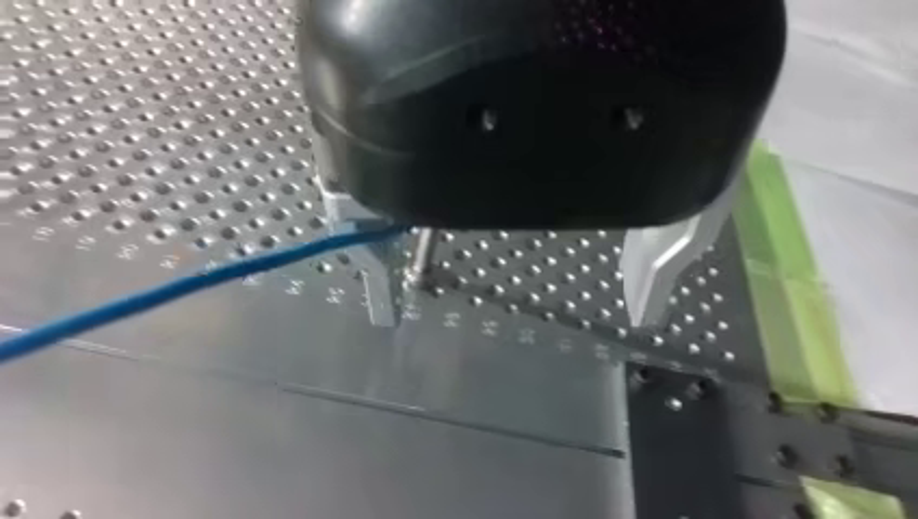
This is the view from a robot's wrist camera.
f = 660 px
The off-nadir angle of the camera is 42°.
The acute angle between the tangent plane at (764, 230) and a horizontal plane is 1°.
